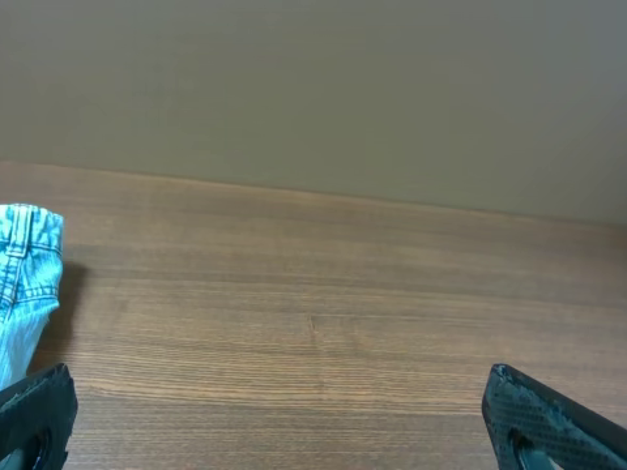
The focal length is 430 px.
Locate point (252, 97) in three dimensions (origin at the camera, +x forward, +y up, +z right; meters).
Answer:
(0.544, 0.178, -0.079)

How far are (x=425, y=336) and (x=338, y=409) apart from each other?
12.6cm

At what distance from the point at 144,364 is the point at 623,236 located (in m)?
0.732

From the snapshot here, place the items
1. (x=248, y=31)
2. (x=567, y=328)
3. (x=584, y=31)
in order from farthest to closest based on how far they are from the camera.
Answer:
(x=584, y=31)
(x=248, y=31)
(x=567, y=328)

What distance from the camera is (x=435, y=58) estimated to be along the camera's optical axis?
1.797 ft

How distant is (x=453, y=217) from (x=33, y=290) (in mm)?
543

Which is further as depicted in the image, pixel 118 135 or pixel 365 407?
pixel 118 135

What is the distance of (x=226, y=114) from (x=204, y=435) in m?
0.409

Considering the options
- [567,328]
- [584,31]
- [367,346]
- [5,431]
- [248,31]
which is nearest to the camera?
[5,431]

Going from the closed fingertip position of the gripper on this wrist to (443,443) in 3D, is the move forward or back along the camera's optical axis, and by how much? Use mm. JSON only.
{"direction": "forward", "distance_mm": 203}

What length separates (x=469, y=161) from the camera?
2.085 ft

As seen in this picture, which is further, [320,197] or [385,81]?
[320,197]

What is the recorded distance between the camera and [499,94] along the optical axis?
585 millimetres

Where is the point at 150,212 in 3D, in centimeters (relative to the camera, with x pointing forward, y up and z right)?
(49.6, 2.7, -19.6)

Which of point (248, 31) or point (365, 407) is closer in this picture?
point (365, 407)

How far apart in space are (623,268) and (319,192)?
42.4 centimetres

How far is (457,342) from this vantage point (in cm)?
39.5

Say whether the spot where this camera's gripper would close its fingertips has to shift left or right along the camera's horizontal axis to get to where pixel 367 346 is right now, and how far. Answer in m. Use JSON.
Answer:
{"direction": "right", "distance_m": 0.054}

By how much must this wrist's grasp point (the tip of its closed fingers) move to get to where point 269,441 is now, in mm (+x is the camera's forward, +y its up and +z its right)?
(176, -100, -21)

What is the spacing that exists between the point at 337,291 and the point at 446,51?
34.2cm

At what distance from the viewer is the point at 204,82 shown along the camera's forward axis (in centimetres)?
52.7

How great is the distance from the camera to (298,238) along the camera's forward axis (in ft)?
1.655

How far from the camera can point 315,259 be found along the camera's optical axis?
0.471m

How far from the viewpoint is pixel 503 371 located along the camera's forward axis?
92mm

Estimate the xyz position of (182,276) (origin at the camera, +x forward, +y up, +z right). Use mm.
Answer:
(401, -40, -127)

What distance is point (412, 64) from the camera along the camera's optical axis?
54.8 cm

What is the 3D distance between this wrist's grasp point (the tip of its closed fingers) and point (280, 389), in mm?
229
